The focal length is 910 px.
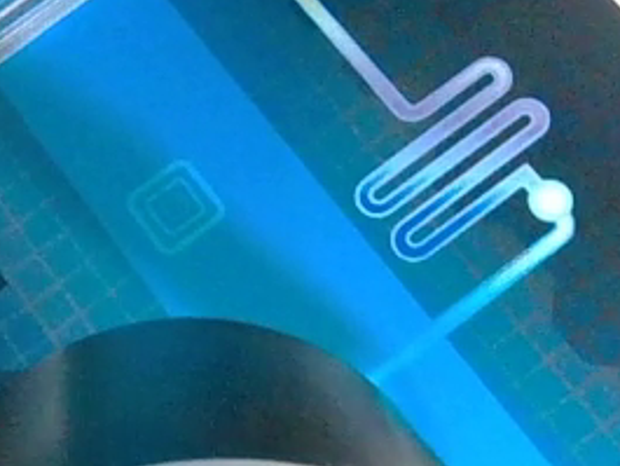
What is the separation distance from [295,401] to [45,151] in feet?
2.742

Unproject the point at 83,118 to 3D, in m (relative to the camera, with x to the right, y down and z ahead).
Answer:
(-0.225, -0.113, 0.895)

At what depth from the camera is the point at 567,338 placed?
836 millimetres

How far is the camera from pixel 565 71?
904mm

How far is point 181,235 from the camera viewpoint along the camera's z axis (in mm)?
863

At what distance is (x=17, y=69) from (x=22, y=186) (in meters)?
0.124

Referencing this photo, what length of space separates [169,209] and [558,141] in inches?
14.50

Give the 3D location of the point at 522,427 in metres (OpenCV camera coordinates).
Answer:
(0.186, 0.172, 0.815)

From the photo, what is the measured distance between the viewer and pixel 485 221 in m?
0.866

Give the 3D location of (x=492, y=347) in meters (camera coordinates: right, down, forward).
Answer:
(0.162, 0.104, 0.834)

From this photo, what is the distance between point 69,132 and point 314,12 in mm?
269

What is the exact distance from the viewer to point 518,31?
916 mm

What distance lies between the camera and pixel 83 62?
0.911 meters

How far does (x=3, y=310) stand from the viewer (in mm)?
842

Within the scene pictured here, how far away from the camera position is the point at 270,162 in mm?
882

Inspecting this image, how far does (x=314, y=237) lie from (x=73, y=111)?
0.271 metres

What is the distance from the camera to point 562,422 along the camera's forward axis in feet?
2.679
